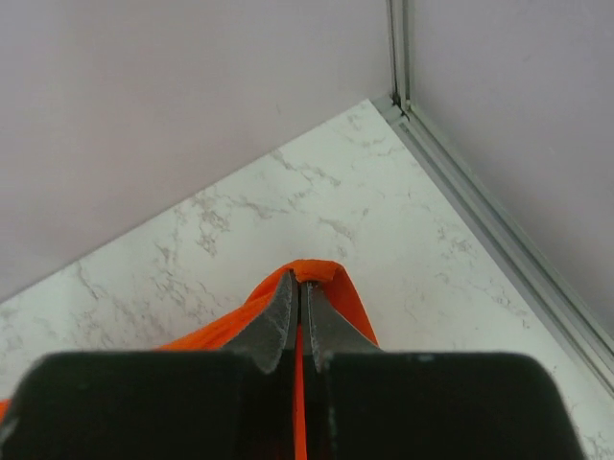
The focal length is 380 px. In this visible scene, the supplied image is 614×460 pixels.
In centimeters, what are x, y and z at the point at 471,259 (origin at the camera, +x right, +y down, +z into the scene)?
(23.0, 3.9, 51.7)

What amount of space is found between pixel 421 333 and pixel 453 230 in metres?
0.156

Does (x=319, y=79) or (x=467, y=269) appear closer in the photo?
(x=467, y=269)

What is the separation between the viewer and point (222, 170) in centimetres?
67.2

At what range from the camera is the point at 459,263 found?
1.702 feet

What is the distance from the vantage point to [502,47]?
1.295 feet

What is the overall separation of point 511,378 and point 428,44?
0.592m

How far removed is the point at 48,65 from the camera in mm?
417

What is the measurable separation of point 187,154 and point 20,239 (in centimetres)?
30.5

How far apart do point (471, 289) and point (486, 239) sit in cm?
8.0

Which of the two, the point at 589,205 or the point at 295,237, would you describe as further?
the point at 295,237

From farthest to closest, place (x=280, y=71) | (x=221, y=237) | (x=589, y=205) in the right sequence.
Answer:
1. (x=221, y=237)
2. (x=280, y=71)
3. (x=589, y=205)

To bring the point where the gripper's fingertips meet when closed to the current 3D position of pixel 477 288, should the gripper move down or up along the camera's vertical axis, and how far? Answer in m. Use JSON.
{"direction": "down", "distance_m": 0.057}

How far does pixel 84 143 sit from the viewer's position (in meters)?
0.514

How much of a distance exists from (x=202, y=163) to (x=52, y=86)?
0.797ft

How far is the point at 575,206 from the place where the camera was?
41.0cm

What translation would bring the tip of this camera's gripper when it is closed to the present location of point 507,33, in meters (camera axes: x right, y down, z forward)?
(0.207, -0.222, 0.228)

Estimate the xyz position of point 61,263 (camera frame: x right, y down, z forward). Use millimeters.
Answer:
(-455, 60, 694)

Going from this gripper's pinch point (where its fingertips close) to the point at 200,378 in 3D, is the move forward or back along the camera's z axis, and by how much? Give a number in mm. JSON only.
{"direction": "back", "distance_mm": 116}

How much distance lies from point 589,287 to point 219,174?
1.893 ft

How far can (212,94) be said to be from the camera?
0.536m

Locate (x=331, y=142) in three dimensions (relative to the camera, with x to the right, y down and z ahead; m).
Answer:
(0.046, -0.155, 0.657)

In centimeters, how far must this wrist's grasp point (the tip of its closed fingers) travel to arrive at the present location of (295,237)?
45.3

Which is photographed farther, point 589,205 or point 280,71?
point 280,71

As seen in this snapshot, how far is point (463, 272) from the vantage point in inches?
20.18

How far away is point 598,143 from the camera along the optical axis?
0.339 m

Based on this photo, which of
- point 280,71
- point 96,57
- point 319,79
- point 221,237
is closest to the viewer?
point 96,57
